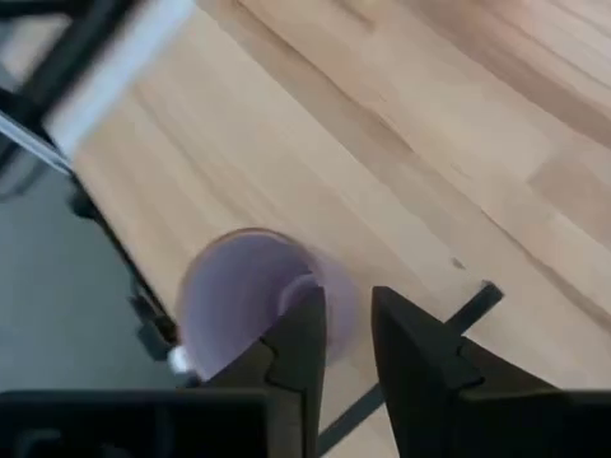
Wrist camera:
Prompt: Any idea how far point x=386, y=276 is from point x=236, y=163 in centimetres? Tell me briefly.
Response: Close to 15.7 cm.

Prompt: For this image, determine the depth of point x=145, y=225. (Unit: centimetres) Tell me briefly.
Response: Its depth is about 37.4 cm.

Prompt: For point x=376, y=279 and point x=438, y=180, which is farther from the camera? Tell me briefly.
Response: The farther one is point x=438, y=180.

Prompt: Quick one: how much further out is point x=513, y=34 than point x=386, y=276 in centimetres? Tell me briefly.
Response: 13.7 cm, approximately.

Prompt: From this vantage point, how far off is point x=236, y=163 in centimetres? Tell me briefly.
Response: The depth is 34.8 cm.

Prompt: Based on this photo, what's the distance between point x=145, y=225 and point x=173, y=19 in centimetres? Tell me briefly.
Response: About 20.1 cm apart.

